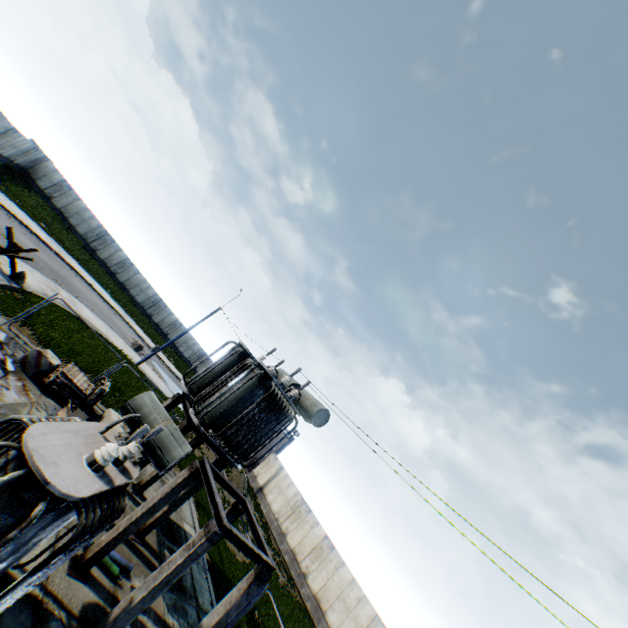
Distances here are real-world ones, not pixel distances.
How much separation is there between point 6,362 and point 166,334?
128 feet

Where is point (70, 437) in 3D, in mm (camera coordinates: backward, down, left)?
(-5383, 2111, 4180)

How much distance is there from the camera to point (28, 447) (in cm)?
441

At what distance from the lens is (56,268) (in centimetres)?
2388

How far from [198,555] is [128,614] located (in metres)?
1.52

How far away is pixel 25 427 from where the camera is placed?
5.52 m

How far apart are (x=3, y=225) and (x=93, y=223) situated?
23.1 metres

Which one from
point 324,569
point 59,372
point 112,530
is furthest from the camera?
point 324,569

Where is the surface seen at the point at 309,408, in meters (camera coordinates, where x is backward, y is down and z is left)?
(-12.07, 3.64, 0.17)

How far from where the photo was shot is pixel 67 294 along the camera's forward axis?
21156mm

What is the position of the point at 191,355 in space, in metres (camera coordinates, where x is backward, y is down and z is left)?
(-50.41, 6.69, 19.61)

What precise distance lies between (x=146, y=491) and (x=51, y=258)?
69.7 feet

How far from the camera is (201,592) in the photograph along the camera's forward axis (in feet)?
38.1

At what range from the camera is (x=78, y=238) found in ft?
128

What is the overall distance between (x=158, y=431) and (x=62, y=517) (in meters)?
1.88

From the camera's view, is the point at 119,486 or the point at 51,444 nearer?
the point at 51,444

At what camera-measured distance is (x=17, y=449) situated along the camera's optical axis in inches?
178

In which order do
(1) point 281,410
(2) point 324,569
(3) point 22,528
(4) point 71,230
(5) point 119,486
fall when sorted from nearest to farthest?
(3) point 22,528
(5) point 119,486
(1) point 281,410
(2) point 324,569
(4) point 71,230

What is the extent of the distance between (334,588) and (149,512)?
2003 cm

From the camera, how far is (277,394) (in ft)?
36.6

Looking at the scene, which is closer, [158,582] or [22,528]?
[22,528]

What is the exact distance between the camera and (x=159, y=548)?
1117 centimetres

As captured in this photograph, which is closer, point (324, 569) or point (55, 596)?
point (55, 596)
